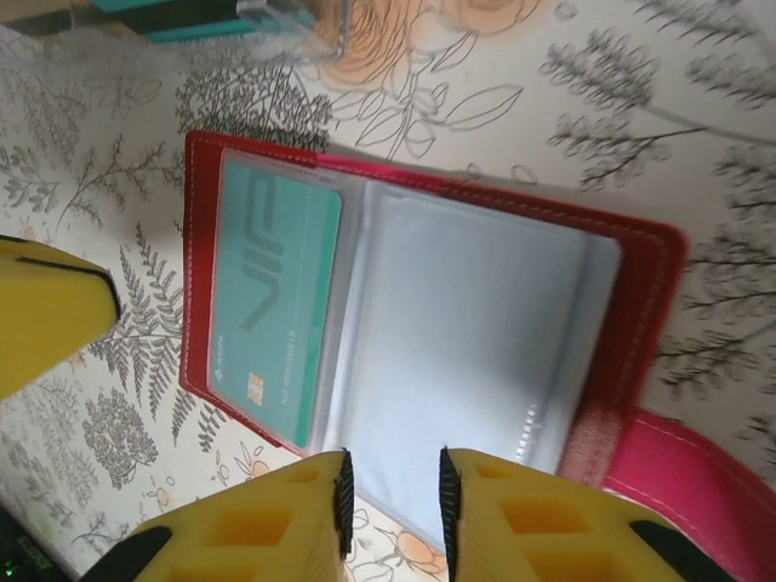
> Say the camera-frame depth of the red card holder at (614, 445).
4.2 inches
